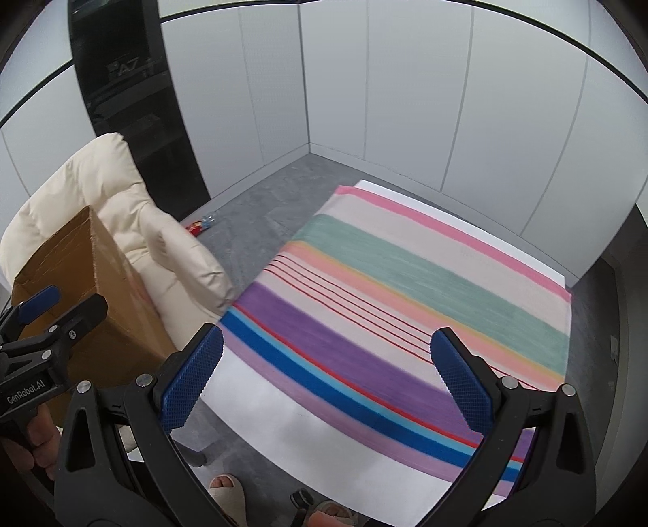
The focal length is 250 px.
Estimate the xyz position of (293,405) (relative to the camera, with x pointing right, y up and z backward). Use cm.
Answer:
(-3.9, -18.9, -27.1)

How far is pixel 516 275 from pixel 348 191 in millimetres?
394

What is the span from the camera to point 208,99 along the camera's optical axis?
863 mm

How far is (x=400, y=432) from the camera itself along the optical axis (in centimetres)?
24.0

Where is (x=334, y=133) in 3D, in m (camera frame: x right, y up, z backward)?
(0.058, 0.709, -1.341)

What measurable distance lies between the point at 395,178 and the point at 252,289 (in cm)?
111.8

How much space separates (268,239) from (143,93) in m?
0.855

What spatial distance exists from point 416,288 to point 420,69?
0.955 m

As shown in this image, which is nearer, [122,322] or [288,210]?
[122,322]

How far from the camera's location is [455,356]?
7.9cm

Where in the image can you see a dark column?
[134,93]

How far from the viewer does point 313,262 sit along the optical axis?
414 mm

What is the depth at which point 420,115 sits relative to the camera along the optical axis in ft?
3.060

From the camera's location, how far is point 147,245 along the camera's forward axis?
47.0cm

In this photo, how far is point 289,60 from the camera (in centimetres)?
103.8

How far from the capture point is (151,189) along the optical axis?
883 millimetres

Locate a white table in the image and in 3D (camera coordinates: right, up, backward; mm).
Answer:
(284,422), at (-50, -207, -258)

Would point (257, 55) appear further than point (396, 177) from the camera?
No
